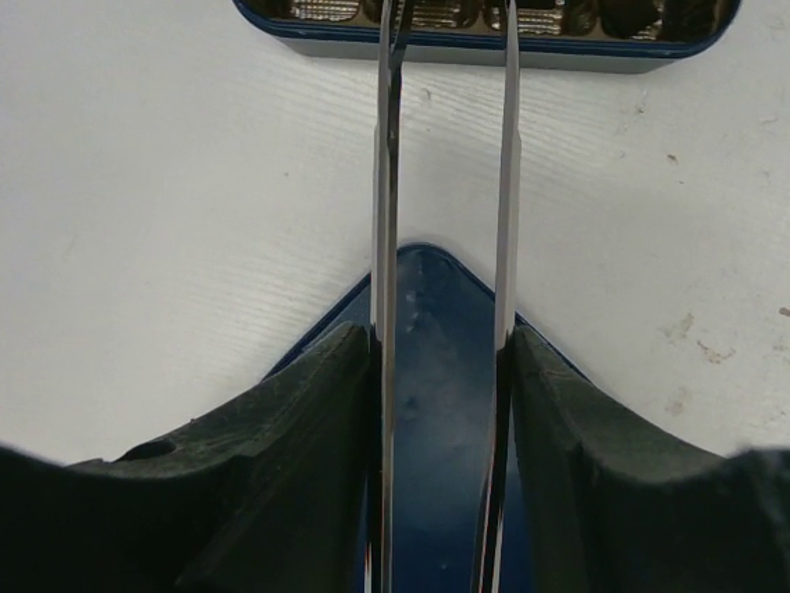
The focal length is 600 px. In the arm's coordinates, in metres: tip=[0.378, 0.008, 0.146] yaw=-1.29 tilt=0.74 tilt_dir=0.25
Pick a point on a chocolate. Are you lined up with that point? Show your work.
Chocolate: at (632, 14)
Going straight down, the gripper lands at: (442, 260)
Offset right in the image ≈ 0.074 m
Offset up in the image ≈ 0.101 m
Image right, in the arm's axes = (cos(yaw), sin(yaw)) = (cos(-1.29), sin(-1.29)) = (0.277, -0.961)
Image up, in the arm's axes = (-sin(yaw), cos(yaw)) = (0.961, 0.277)
Move = offset right × image right + offset up × image up = 0.074 × (0.277, -0.961) + 0.101 × (0.961, 0.277) = (0.118, -0.043) m
New position = tip + move = (0.378, 0.008) + (0.118, -0.043) = (0.496, -0.035) m
Length of the move = √(0.118² + (-0.043)²) = 0.126 m
Lined up (within 0.02 m)? 0.126 ≥ 0.02, so no
